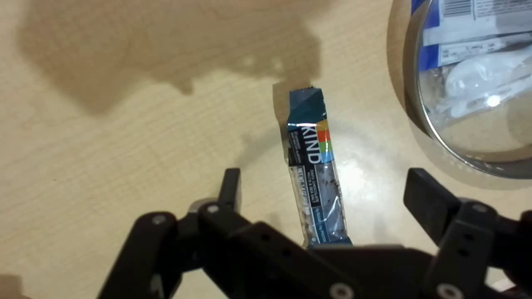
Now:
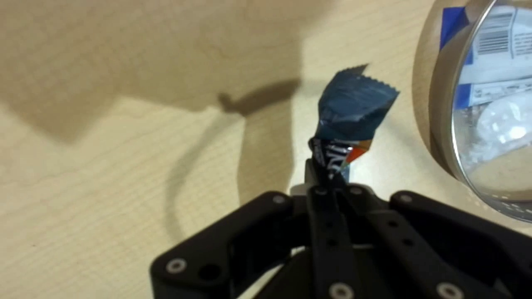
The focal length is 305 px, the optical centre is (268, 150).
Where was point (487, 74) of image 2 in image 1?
[453, 35]
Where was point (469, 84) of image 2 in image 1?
[437, 45]
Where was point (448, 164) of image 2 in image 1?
[421, 122]
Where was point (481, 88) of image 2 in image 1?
[448, 48]
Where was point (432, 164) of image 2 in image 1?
[408, 122]
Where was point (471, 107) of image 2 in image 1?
[441, 67]
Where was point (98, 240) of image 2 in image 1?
[109, 178]
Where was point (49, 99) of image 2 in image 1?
[75, 50]
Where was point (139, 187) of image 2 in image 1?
[145, 131]
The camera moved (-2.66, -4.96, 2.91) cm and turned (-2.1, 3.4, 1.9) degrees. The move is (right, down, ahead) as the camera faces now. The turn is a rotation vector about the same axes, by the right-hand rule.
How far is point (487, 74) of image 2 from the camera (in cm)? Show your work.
Match in image 1: (453, 35)
Lens distortion: small
With the camera's turn undone = (453, 35) rotated by (2.1, -3.4, -1.9) degrees = (428, 20)
Parallax in x = 428 - 487 = -59 px
Pixels from centre = 428 - 268 = 160 px
Depth = (focal length * move right - pixels from centre * move ahead) / parallax = (305 * (-2.66) - 160 * 2.91) / (-59) = (-811.3 - 465.6) / (-59) = -1276.9 / (-59) = 21.6 cm
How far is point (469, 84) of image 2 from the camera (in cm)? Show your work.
Match in image 1: (437, 45)
Lens distortion: small
With the camera's turn undone = (437, 45) rotated by (2.1, -3.4, -1.9) degrees = (413, 31)
Parallax in x = 413 - 469 = -56 px
Pixels from centre = 413 - 268 = 145 px
Depth = (focal length * move right - pixels from centre * move ahead) / parallax = (305 * (-2.66) - 145 * 2.91) / (-56) = (-811.3 - 421.95) / (-56) = -1233.25 / (-56) = 22.0 cm
